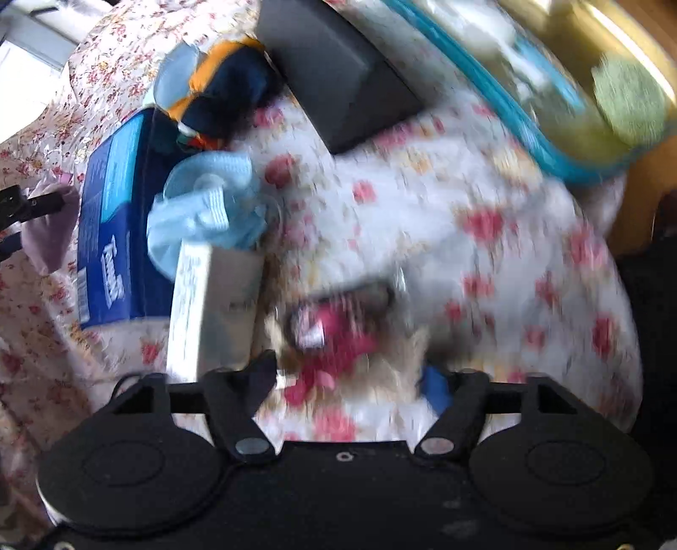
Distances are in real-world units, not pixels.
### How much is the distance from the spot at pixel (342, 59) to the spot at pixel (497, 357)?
Around 167 mm

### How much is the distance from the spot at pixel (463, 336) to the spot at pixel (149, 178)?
Around 208 mm

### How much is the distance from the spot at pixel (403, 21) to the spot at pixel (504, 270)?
Around 207 mm

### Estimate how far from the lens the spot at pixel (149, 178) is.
Around 166 mm

